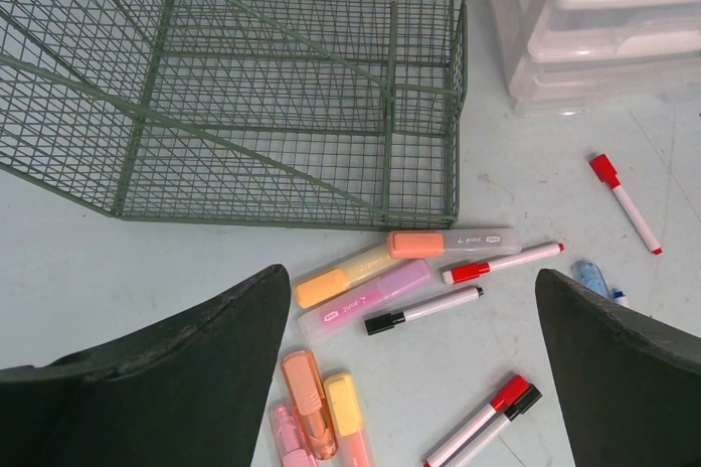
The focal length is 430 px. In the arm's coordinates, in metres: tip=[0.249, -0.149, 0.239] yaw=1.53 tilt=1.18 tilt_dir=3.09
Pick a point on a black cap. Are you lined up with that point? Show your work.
Black cap: at (381, 323)
Going straight down, the gripper lands at: (405, 326)
Offset right in the picture ≈ -0.020 m
Offset up in the picture ≈ 0.002 m
Picture right, in the arm's axes = (cos(yaw), sin(yaw)) = (cos(1.53), sin(1.53)) = (0.041, 0.999)
Picture up, in the arm's axes = (-sin(yaw), cos(yaw)) = (-0.999, 0.041)
Move = offset right × picture right + offset up × picture up = -0.020 × (0.041, 0.999) + 0.002 × (-0.999, 0.041) = (-0.003, -0.020) m
New position = tip + move = (0.249, -0.149) + (-0.003, -0.020) = (0.246, -0.169) m
Length of the move = √((-0.003)² + (-0.020)²) = 0.02022 m
Lined up (within 0.02 m)? 0.02022 ≥ 0.02, so no
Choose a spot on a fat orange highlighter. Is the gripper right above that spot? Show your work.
Fat orange highlighter: at (301, 373)
Going straight down, the gripper lands at: (405, 326)
Offset right in the picture ≈ -0.085 m
Offset up in the picture ≈ -0.037 m
Picture right, in the arm's axes = (cos(yaw), sin(yaw)) = (cos(1.53), sin(1.53)) = (0.041, 0.999)
Picture up, in the arm's axes = (-sin(yaw), cos(yaw)) = (-0.999, 0.041)
Move = offset right × picture right + offset up × picture up = -0.085 × (0.041, 0.999) + (-0.037) × (-0.999, 0.041) = (0.033, -0.086) m
New position = tip + move = (0.249, -0.149) + (0.033, -0.086) = (0.282, -0.235) m
Length of the move = √(0.033² + (-0.086)²) = 0.092 m
Lined up (within 0.02 m)? 0.092 ≥ 0.02, so no
